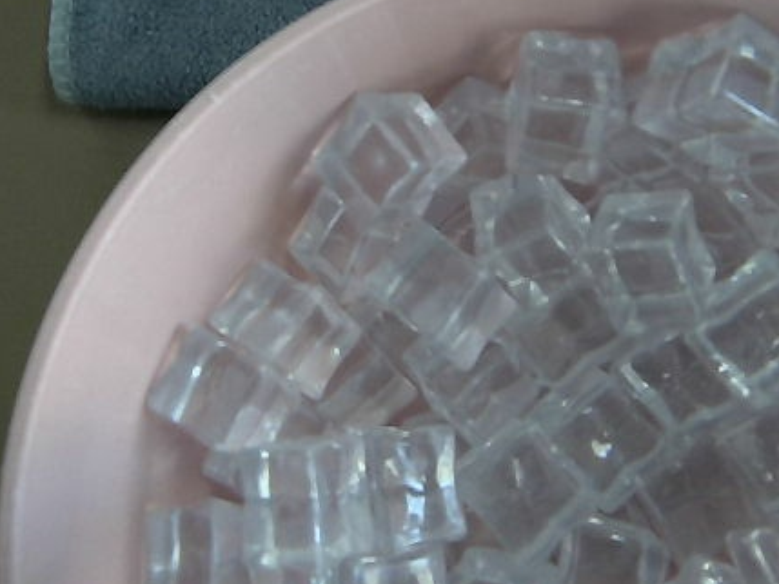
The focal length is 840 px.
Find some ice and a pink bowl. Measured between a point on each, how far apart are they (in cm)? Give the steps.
Ice: pixel (565, 97), depth: about 17.5 cm
Pink bowl: pixel (211, 196), depth: about 17.7 cm
Difference across the image: about 7.7 cm
Depth difference = 17.7 - 17.5 = 0.2 cm
Straight-line distance = sqrt(difference across the image^2 + depth difference^2) = sqrt(7.7^2 + 0.2^2) = 7.7 cm
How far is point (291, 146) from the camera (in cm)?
18.4
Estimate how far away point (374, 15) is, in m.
0.169
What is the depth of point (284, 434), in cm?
18.3
